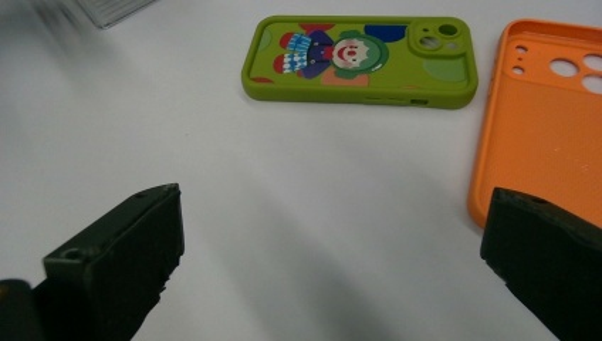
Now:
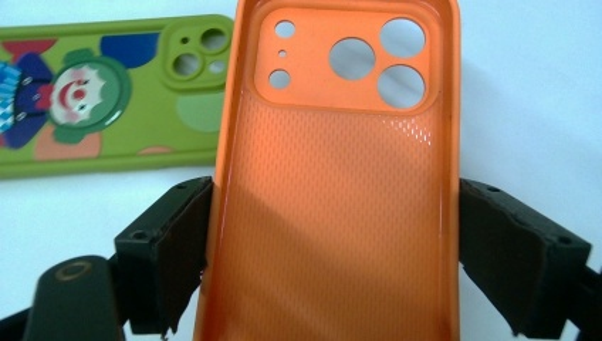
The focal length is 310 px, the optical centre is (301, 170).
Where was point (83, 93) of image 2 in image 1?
[354, 52]
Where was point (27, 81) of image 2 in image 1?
[316, 44]
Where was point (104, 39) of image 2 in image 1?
[367, 26]
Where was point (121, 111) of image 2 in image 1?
[382, 64]
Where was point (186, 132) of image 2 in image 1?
[432, 80]
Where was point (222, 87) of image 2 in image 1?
[456, 57]
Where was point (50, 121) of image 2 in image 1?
[332, 65]
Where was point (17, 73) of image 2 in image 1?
[309, 39]
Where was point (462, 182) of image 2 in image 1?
on the gripper
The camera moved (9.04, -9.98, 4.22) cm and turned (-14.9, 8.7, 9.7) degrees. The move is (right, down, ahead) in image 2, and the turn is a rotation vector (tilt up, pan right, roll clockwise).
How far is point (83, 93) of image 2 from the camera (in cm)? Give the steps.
Match in image 1: (354, 52)
Lens distortion: small
With the camera's turn undone = (354, 52) rotated by (14.9, -8.7, -9.7) degrees = (280, -55)
Disparity in x = 280 - 83 = 197 px
Pixels from centre = 280 - 301 = -21 px
Depth = (focal length × move right - pixels from centre × move ahead) / disparity = (310 × 9.04 - (-21) × 4.22) / 197 = (2802.4 - (-88.62)) / 197 = 2891.02 / 197 = 14.7 cm
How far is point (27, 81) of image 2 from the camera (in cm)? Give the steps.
Match in image 1: (316, 44)
Lens distortion: small
With the camera's turn undone = (316, 44) rotated by (14.9, -8.7, -9.7) degrees = (234, -62)
Disparity in x = 234 - 27 = 207 px
Pixels from centre = 234 - 301 = -67 px
Depth = (focal length × move right - pixels from centre × move ahead) / disparity = (310 × 9.04 - (-67) × 4.22) / 207 = (2802.4 - (-282.74)) / 207 = 3085.14 / 207 = 14.9 cm
